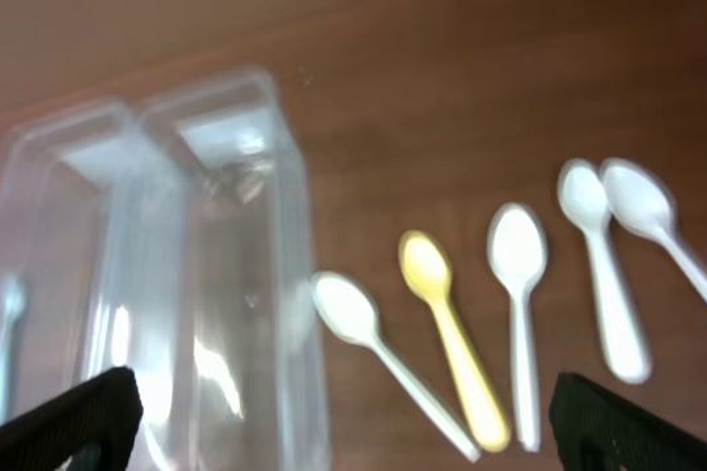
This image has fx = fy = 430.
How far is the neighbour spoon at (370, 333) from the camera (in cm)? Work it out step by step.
Actual span: about 16.3 cm
Edge pixels: (313, 276), (465, 428)
Span in pixels = sqrt((465 - 313)^2 + (428 - 276)^2) = 215 px
Depth = focal length * actual span / span in pixels = 430 * 16.3 / 215 = 32.6 cm
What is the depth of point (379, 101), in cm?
42.4
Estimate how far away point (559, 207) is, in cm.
33.2
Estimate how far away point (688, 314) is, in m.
0.280
